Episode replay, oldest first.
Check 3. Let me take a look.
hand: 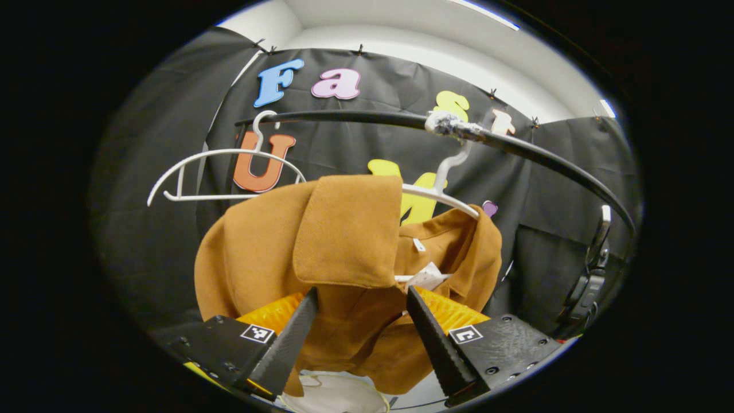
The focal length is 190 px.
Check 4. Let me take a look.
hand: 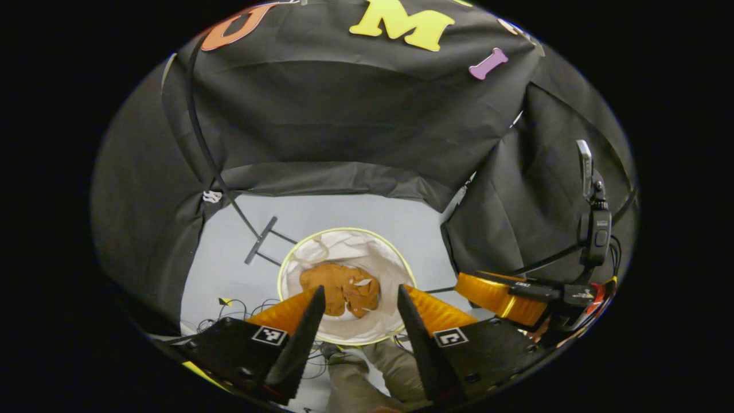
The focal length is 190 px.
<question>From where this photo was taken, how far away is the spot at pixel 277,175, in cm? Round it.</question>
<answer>81</answer>
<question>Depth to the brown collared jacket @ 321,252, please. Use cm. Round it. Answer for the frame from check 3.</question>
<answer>10</answer>
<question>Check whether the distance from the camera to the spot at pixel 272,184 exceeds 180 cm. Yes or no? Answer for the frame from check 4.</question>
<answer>No</answer>
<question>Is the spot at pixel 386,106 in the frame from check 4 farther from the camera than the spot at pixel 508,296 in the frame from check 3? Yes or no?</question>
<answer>No</answer>
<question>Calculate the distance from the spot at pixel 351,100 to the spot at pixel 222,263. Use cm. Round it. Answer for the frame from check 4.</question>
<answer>100</answer>
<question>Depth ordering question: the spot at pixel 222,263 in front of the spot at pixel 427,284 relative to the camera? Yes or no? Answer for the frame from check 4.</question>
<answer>Yes</answer>
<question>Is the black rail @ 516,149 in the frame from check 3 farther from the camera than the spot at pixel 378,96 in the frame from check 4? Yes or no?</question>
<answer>No</answer>
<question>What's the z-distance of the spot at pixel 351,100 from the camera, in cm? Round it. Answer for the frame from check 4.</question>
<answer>51</answer>
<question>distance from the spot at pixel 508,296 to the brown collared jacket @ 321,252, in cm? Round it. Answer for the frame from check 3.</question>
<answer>111</answer>
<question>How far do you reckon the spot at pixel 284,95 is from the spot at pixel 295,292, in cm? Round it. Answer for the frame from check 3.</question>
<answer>87</answer>
